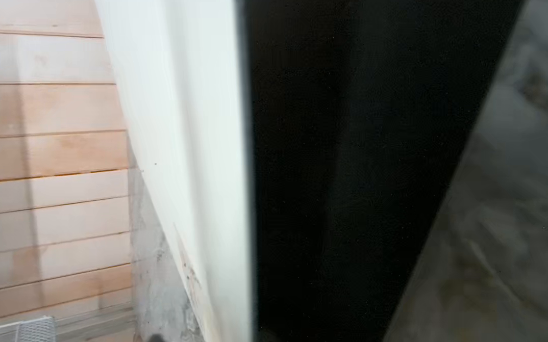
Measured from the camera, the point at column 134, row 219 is 50.4 centimetres away.
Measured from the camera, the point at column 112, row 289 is 63.0 centimetres away.
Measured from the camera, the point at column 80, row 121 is 48.6 centimetres away.
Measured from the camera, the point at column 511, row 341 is 9.2 centimetres away.
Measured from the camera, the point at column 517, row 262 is 8.8 centimetres away.
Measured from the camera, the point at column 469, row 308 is 9.8 centimetres away.
